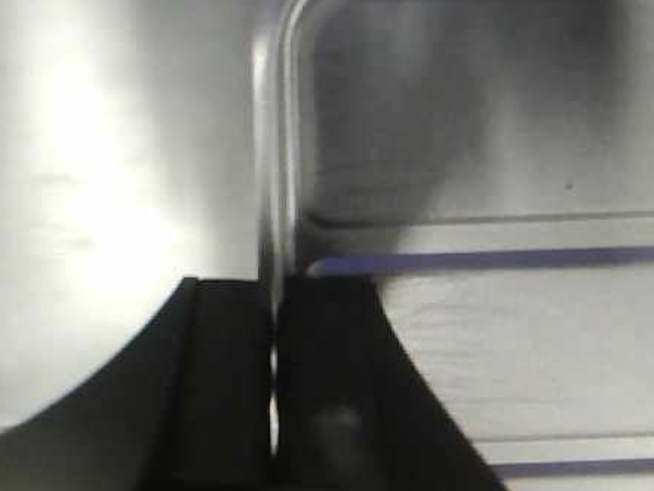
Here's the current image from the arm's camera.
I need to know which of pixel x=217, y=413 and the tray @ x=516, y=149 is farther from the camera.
the tray @ x=516, y=149
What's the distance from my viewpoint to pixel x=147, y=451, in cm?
6.9cm
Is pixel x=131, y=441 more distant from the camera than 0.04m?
yes
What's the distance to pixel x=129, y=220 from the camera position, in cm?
22.0cm
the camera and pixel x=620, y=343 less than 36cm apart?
yes
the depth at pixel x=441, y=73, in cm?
12.7cm
